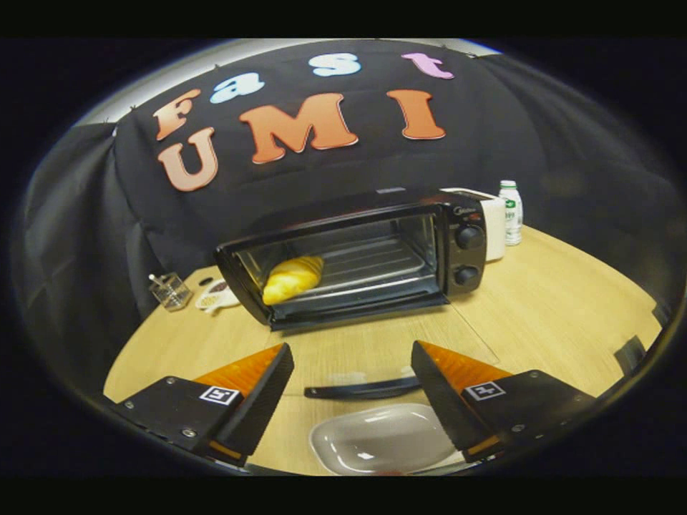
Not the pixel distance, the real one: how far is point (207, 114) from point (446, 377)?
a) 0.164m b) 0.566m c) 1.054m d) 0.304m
c) 1.054m
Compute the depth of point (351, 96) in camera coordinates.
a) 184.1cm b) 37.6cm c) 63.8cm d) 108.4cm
c) 63.8cm
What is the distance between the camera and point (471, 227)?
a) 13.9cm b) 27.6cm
b) 27.6cm
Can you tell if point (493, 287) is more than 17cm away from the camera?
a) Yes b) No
a) Yes
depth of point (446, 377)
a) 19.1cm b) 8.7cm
b) 8.7cm
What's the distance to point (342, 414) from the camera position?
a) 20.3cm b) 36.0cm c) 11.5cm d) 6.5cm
a) 20.3cm
